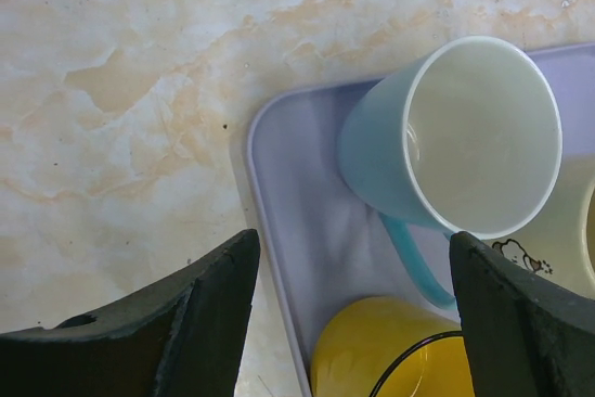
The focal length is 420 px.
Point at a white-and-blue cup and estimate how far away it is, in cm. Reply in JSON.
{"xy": [449, 146], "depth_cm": 24.0}
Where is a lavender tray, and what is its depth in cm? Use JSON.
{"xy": [333, 257], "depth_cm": 25.6}
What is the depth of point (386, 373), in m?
0.175
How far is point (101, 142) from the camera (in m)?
0.212
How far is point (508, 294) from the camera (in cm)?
9.4
